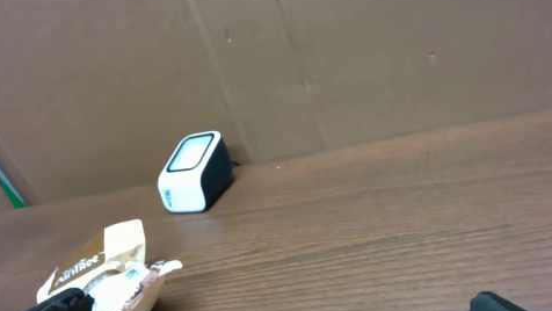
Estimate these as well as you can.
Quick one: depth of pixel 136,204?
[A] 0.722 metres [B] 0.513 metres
[A]
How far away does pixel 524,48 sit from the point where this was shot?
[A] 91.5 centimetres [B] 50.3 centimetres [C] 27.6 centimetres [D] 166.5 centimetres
[B]
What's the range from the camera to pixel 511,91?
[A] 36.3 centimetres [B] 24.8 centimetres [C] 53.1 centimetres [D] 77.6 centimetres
[C]
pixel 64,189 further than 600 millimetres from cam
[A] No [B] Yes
[B]
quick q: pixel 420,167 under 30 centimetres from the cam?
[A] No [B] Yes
[A]
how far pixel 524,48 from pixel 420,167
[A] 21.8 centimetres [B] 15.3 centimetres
[A]
